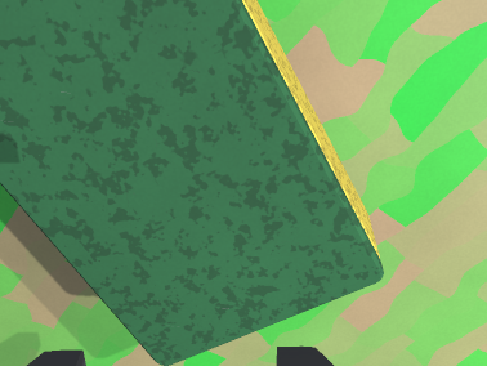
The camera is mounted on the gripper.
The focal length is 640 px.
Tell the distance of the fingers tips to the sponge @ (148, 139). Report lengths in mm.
60 millimetres.

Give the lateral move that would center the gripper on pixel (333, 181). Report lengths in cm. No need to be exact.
3 centimetres to the right.

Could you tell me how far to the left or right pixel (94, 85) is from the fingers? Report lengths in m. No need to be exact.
0.02 metres to the left.

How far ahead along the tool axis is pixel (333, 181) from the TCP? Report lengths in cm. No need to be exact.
5 centimetres.

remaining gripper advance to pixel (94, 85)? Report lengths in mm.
56 millimetres.

